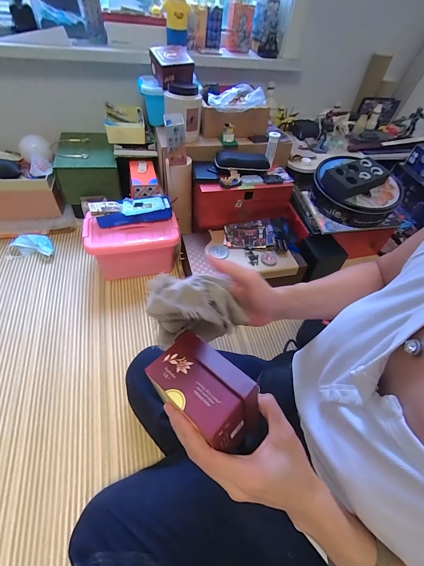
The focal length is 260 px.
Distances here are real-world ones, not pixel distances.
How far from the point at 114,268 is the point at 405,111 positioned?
1.296 m

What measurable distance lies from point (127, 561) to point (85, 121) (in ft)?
3.990

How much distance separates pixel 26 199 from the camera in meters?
0.831

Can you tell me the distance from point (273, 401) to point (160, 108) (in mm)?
874

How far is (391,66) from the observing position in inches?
39.29

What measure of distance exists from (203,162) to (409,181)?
74.9cm

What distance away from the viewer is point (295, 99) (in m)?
1.048

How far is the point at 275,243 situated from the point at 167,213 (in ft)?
1.099

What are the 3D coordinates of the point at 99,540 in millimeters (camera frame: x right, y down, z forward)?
(-165, 377, 378)

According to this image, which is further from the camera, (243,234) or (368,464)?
(243,234)

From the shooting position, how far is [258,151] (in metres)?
0.819

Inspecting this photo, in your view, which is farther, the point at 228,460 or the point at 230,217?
the point at 230,217

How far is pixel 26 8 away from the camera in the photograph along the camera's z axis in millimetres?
747

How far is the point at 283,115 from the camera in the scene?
1.004 m

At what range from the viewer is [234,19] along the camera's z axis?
88.2cm

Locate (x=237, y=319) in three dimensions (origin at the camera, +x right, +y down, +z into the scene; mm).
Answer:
(35, 49, 349)

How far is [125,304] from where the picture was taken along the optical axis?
72.4cm

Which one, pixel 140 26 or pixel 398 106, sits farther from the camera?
pixel 398 106

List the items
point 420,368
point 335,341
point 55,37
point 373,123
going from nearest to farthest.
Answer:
1. point 420,368
2. point 335,341
3. point 55,37
4. point 373,123

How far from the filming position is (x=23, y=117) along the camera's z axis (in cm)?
93.3

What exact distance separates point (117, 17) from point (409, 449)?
117.1 cm

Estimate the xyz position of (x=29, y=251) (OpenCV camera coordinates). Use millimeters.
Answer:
(-581, -100, 822)

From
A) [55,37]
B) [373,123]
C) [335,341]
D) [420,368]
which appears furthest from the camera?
[373,123]
